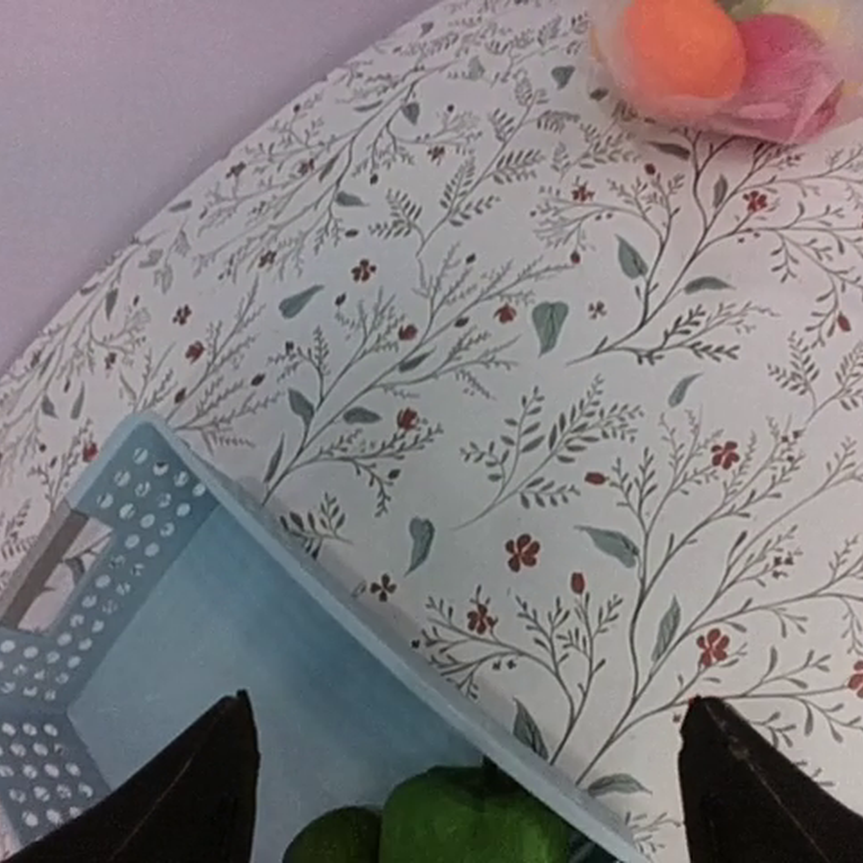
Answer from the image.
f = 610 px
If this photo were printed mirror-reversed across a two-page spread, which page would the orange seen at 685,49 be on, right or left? left
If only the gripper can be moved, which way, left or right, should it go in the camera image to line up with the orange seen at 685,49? right
